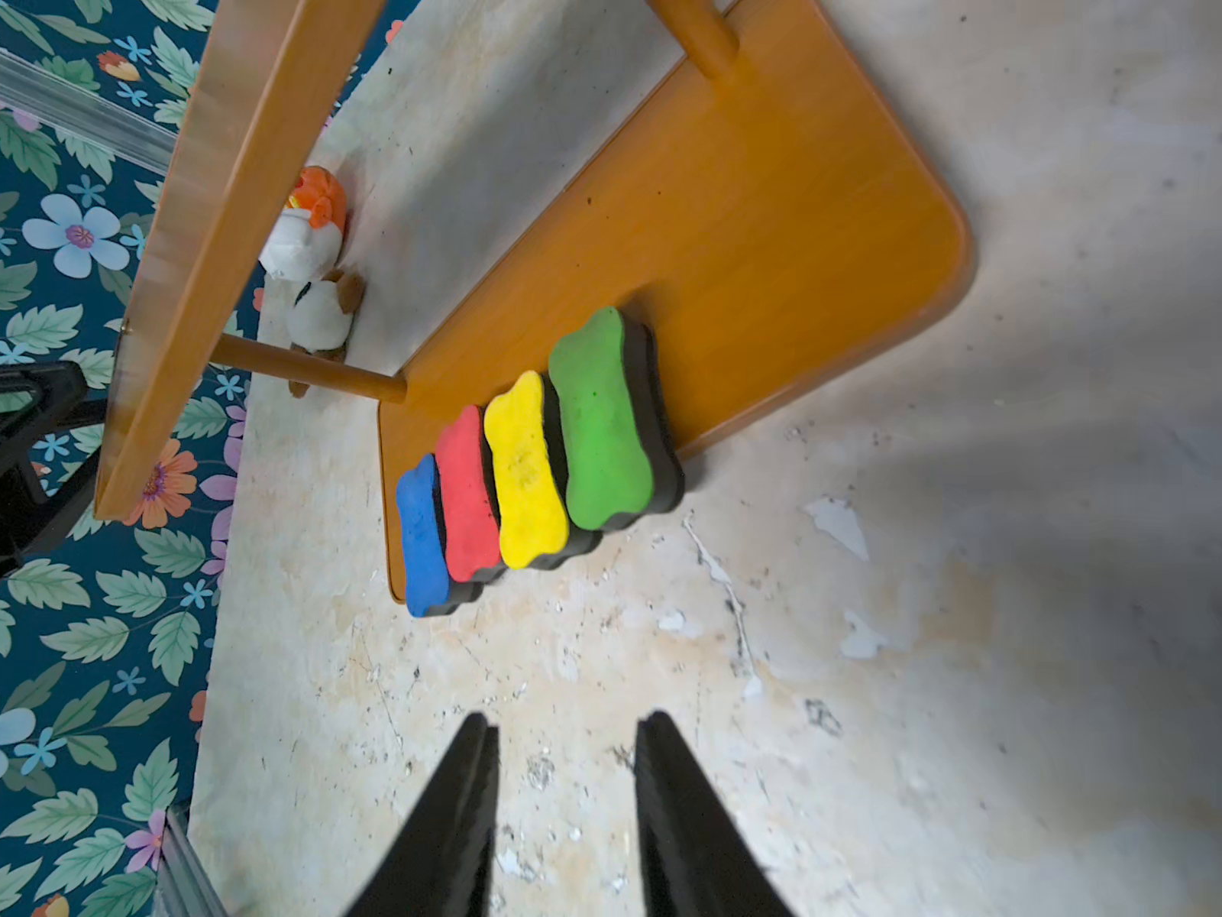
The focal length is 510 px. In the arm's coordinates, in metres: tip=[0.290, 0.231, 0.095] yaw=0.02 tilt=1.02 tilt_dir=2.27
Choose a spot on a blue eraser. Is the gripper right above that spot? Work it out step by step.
Blue eraser: pixel (432, 594)
Spot straight below the gripper: (763, 685)
Error right in the picture ≈ -0.135 m
Error up in the picture ≈ 0.024 m
Picture right, in the arm's axes = (cos(yaw), sin(yaw)) = (cos(0.02), sin(0.02)) = (1.000, 0.020)
Picture up, in the arm's axes = (-sin(yaw), cos(yaw)) = (-0.020, 1.000)
Move = error right × picture right + error up × picture up = -0.135 × (1.000, 0.020) + 0.024 × (-0.020, 1.000) = (-0.135, 0.021) m
Goal = tip + move = (0.290, 0.231) + (-0.135, 0.021) = (0.155, 0.252) m
Distance to move = √((-0.135)² + 0.021²) = 0.137 m
Lined up (within 0.02 m)? 0.137 ≥ 0.02, so no
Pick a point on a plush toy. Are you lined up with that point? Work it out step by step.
Plush toy: pixel (305, 240)
Spot straight below the gripper: (763, 685)
Error right in the picture ≈ -0.334 m
Error up in the picture ≈ 0.288 m
Picture right, in the arm's axes = (cos(yaw), sin(yaw)) = (cos(0.02), sin(0.02)) = (1.000, 0.020)
Picture up, in the arm's axes = (-sin(yaw), cos(yaw)) = (-0.020, 1.000)
Move = error right × picture right + error up × picture up = -0.334 × (1.000, 0.020) + 0.288 × (-0.020, 1.000) = (-0.340, 0.281) m
Goal = tip + move = (0.290, 0.231) + (-0.340, 0.281) = (-0.050, 0.512) m
Distance to move = √((-0.340)² + 0.281²) = 0.441 m
Lined up (within 0.02 m)? 0.441 ≥ 0.02, so no
